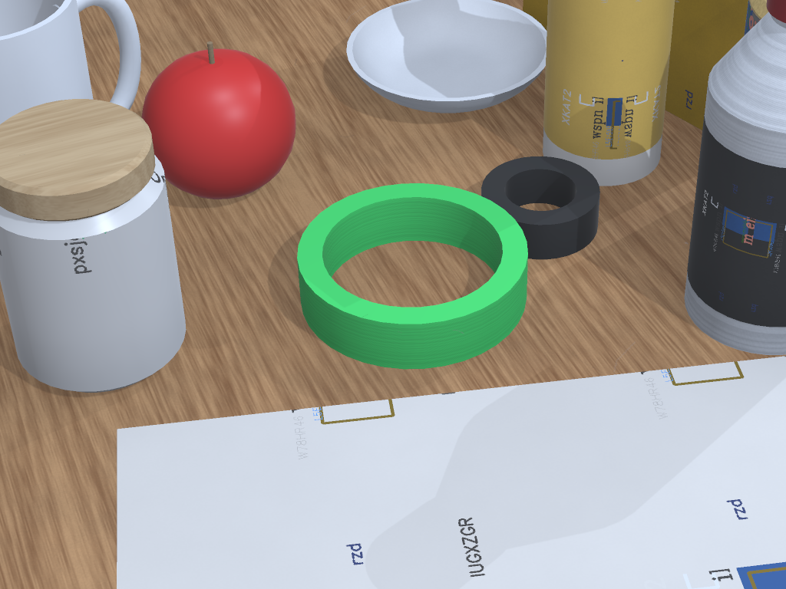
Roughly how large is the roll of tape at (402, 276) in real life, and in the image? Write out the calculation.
Real size ≈ 9.4 cm
Edges: (298, 276), (526, 276)
Apparent size = 526 - 298 = 228 px
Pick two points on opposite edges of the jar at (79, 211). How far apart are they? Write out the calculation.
Real size ≈ 11.6 cm
Edges: (64, 99), (105, 391)
Apparent size = √((105 - 64)² + (391 - 99)²) = 295 px
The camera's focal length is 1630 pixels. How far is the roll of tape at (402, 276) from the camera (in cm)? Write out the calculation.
Distance = focal length · real size / apparent size = 1630 · 9.4 / 228 = 67.2 cm
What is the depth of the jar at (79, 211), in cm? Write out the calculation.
Distance = focal length · real size / apparent size = 1630 · 11.6 / 295 = 64.1 cm
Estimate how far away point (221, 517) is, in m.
0.603
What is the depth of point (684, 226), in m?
0.733
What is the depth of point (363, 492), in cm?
61.0
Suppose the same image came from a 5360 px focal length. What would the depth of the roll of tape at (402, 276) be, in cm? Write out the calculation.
Distance = focal length · real size / apparent size = 5360 · 9.4 / 228 = 221.0 cm
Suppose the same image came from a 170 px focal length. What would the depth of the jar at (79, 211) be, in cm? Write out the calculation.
Distance = focal length · real size / apparent size = 170 · 11.6 / 295 = 6.7 cm
